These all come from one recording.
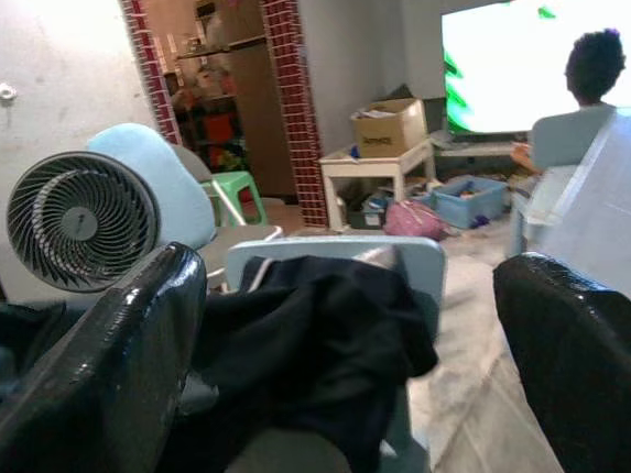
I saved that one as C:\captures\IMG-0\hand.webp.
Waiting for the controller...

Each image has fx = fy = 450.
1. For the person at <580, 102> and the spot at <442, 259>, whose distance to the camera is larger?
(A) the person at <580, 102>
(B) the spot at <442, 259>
(A)
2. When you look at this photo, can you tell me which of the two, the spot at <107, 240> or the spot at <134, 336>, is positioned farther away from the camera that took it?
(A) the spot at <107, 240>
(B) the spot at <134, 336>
(A)
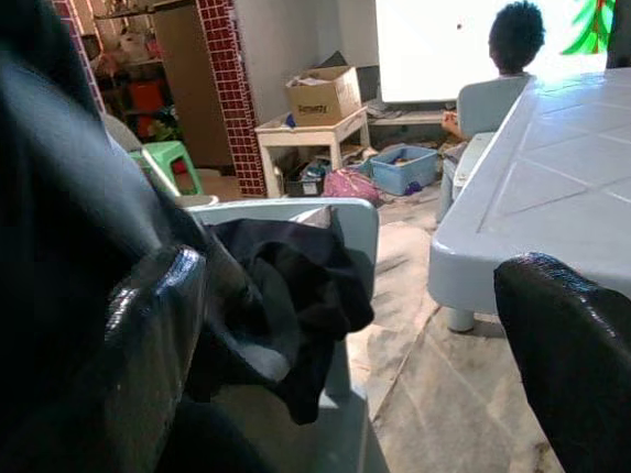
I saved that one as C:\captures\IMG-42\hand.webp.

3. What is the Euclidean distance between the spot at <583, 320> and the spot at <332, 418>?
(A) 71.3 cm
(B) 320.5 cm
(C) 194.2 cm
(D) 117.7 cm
(A)
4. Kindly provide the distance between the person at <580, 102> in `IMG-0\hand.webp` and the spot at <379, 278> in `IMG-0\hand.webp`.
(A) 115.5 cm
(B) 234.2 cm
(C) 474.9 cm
(A)
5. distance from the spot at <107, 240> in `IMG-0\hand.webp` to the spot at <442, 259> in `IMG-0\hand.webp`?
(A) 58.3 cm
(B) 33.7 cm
(A)
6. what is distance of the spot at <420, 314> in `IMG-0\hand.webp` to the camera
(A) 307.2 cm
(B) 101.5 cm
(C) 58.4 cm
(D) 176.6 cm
(C)
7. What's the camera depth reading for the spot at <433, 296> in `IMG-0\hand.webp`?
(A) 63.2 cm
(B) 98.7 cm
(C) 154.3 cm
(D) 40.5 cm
(A)
